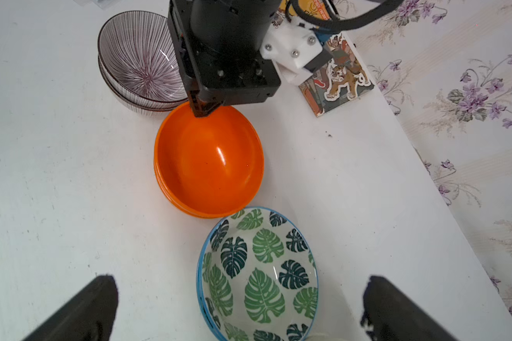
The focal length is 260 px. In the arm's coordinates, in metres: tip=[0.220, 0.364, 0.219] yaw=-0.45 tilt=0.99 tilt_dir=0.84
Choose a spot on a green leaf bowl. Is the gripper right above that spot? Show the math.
Green leaf bowl: pixel (256, 272)
Going straight down, the gripper lands at: (157, 284)
Error right in the image ≈ 0.102 m
Error up in the image ≈ 0.012 m
Image right, in the arm's axes = (cos(yaw), sin(yaw)) = (cos(-0.45), sin(-0.45)) = (0.900, -0.435)
Image up, in the arm's axes = (-sin(yaw), cos(yaw)) = (0.435, 0.900)
Move = error right × image right + error up × image up = 0.102 × (0.900, -0.435) + 0.012 × (0.435, 0.900) = (0.097, -0.034) m
Goal = tip + move = (0.220, 0.364) + (0.097, -0.034) = (0.317, 0.330) m
Length of the move = √(0.097² + (-0.034)²) = 0.103 m
Lined up (within 0.02 m)? 0.103 ≥ 0.02, so no
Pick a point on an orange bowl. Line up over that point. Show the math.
Orange bowl: pixel (207, 150)
Going straight down, the gripper lands at: (157, 284)
Error right in the image ≈ 0.034 m
Error up in the image ≈ 0.133 m
Image right, in the arm's axes = (cos(yaw), sin(yaw)) = (cos(-0.45), sin(-0.45)) = (0.900, -0.435)
Image up, in the arm's axes = (-sin(yaw), cos(yaw)) = (0.435, 0.900)
Move = error right × image right + error up × image up = 0.034 × (0.900, -0.435) + 0.133 × (0.435, 0.900) = (0.088, 0.105) m
Goal = tip + move = (0.220, 0.364) + (0.088, 0.105) = (0.308, 0.469) m
Length of the move = √(0.088² + 0.105²) = 0.137 m
Lined up before the move (within 0.02 m)? 0.137 ≥ 0.02, so no
